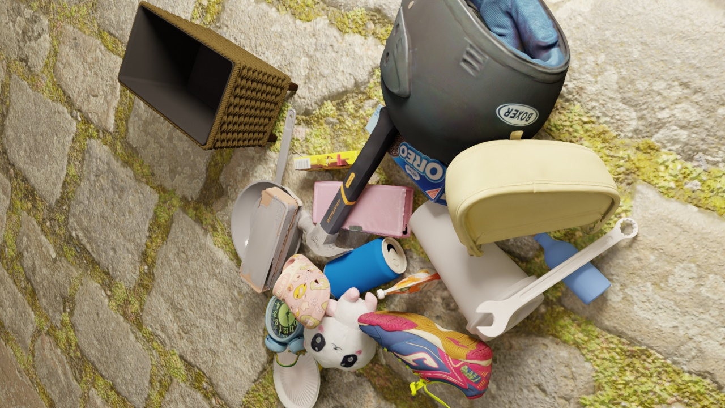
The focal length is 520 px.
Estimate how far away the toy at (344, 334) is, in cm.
95.8
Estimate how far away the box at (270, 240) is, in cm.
102.4
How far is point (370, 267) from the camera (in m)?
0.916
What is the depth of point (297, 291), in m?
0.917
